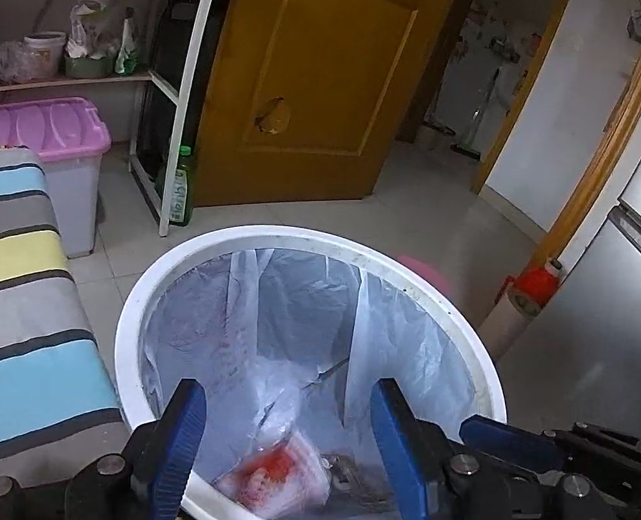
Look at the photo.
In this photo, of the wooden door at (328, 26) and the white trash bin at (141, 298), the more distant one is the wooden door.
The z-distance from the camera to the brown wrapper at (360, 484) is 26.6 cm.
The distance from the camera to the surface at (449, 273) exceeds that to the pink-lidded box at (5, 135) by 85.7 cm.
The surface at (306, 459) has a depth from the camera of 24.7 cm.
